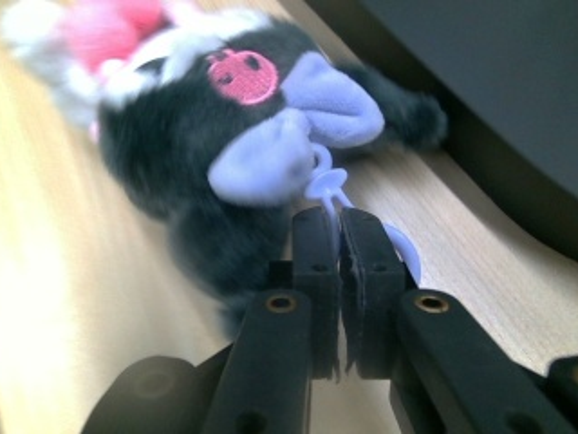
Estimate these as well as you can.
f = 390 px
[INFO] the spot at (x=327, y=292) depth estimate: 7.6 cm
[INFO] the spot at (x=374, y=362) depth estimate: 7.7 cm
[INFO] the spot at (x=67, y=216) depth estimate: 15.4 cm
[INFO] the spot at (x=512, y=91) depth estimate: 14.3 cm
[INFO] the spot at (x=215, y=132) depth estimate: 11.2 cm
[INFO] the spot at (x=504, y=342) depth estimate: 11.5 cm
